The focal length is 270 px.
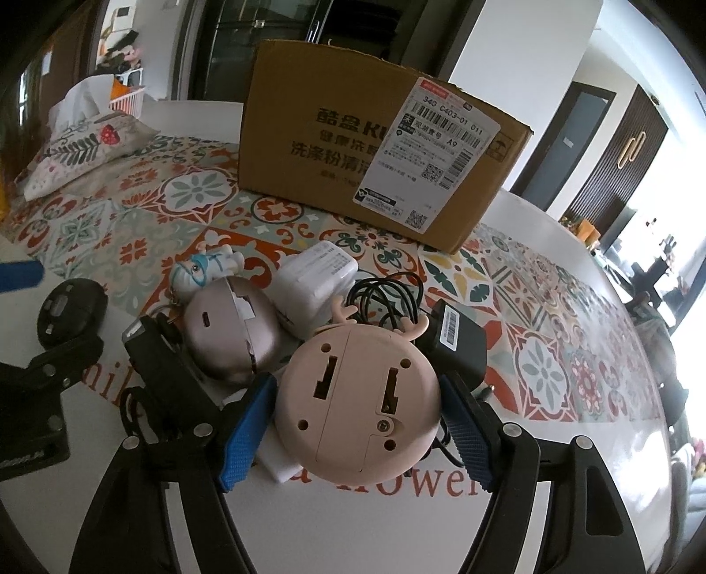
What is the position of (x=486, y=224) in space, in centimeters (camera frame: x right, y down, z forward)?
(19.8, -12.1, 36.7)

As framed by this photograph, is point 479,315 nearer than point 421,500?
No

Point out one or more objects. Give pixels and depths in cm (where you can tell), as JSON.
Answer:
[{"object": "leaf-printed cushion", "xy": [84, 150]}, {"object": "pinkish metallic oval case", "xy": [232, 338], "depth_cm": 11.7}, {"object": "brown cardboard box", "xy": [366, 146], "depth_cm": 18.7}, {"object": "white charger block", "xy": [318, 283], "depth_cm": 13.1}, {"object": "black power adapter", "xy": [457, 342], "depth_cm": 15.1}, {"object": "round beige deer-antler gadget", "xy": [358, 400], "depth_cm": 10.0}]

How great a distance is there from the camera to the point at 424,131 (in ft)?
0.552

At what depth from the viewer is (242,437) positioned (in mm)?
77

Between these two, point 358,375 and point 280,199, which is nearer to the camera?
point 358,375

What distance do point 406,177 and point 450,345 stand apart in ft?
0.451

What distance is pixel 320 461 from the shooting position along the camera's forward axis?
8.9 cm

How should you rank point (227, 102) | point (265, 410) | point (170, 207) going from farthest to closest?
point (227, 102) > point (170, 207) > point (265, 410)

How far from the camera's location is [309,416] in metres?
0.096

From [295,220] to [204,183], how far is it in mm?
119

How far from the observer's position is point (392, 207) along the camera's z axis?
8.87 inches

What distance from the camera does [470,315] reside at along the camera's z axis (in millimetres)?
220

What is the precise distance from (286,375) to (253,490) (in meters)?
0.062

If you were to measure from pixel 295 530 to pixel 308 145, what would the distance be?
0.256 m

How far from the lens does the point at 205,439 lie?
0.217 ft

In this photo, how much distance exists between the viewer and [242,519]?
0.290ft

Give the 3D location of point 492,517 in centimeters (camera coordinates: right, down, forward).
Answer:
(3.1, 4.9, 4.2)
